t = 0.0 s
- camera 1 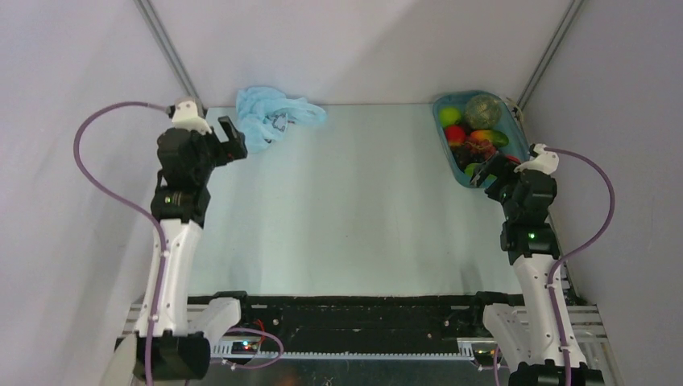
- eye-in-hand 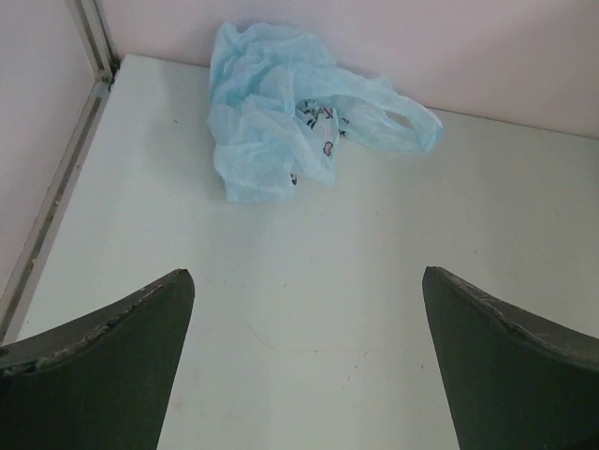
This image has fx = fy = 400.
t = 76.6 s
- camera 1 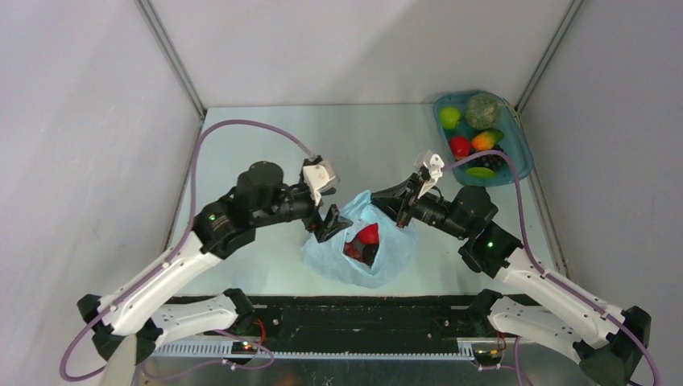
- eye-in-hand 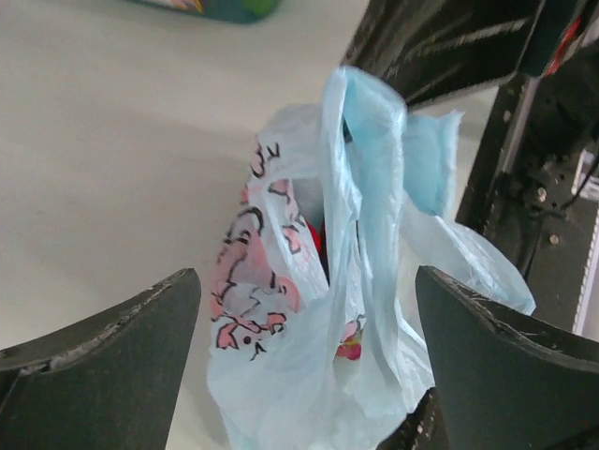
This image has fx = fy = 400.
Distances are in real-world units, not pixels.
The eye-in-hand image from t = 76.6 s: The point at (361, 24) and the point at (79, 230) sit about 448 millimeters from each other.
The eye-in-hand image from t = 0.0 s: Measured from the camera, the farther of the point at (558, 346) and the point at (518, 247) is the point at (518, 247).
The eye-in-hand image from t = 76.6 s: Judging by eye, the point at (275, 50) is 557 millimeters from the camera.
